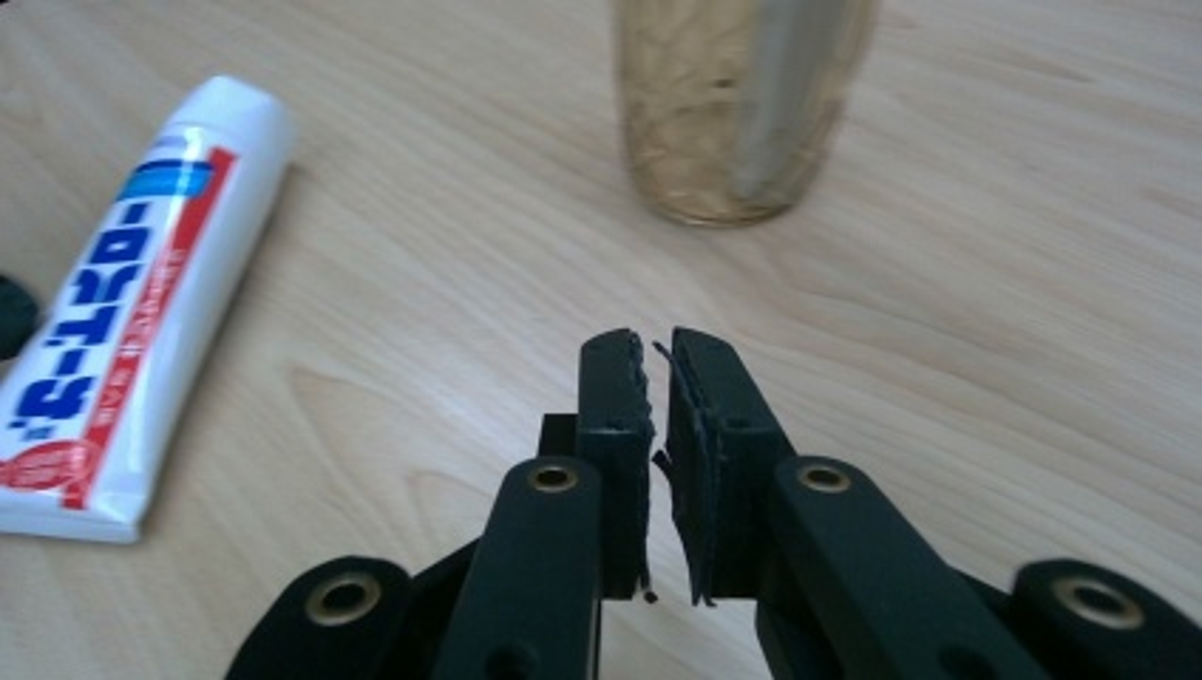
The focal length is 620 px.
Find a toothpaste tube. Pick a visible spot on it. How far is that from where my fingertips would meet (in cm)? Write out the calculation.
Where the fingertips would meet: pixel (648, 387), depth ~ 11.2 cm
Toothpaste tube: pixel (97, 381), depth ~ 16.4 cm
Forward = object depth - fingertip depth = 16.4 - 11.2 = 5.2 cm
Right of the fingertips ~ -14.3 cm
Down from the fingertips ~ 0.2 cm
Distance = sqrt(forward**2 + right**2 + down**2) = sqrt(5.2**2 + (-14.3)**2 + 0.2**2) = 15.2 cm
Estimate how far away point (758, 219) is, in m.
0.210
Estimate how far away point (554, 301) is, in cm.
19.7
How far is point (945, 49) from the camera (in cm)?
25.8
